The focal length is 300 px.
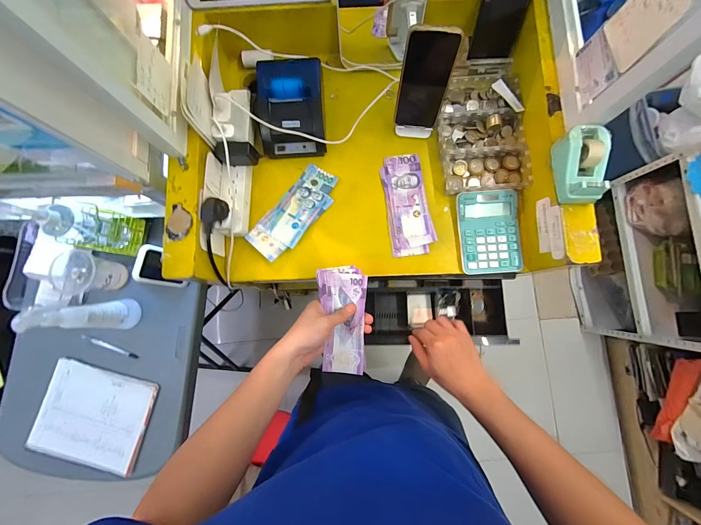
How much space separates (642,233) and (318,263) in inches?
49.74

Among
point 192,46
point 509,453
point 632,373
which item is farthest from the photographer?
point 632,373

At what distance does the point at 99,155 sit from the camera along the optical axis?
0.384 metres

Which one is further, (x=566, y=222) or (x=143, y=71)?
(x=566, y=222)

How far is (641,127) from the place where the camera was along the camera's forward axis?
101.8cm

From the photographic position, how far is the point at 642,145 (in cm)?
101.4

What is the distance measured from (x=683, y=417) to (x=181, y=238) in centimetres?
163.9

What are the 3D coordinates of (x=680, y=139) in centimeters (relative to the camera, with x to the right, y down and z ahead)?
(102.2, -38.2, 93.0)

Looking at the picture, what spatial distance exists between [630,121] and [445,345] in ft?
3.921

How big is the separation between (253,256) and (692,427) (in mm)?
1546

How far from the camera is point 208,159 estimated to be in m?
0.492

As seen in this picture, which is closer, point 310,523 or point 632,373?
point 310,523

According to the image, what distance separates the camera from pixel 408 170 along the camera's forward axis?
56.0 centimetres

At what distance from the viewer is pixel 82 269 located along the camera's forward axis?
0.638m

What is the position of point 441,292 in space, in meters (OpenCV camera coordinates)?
(0.185, 0.061, 0.607)

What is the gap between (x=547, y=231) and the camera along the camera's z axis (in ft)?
1.566

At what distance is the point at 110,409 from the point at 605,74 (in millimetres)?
1107

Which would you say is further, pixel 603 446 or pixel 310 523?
pixel 603 446

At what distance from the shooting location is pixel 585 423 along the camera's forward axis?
1356mm

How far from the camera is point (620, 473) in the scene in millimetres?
1295

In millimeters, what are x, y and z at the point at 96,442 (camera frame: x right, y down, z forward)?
(-588, 417, 694)

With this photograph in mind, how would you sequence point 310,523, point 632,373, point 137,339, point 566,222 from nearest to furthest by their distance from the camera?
point 310,523 → point 566,222 → point 137,339 → point 632,373

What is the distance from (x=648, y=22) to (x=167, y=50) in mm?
643
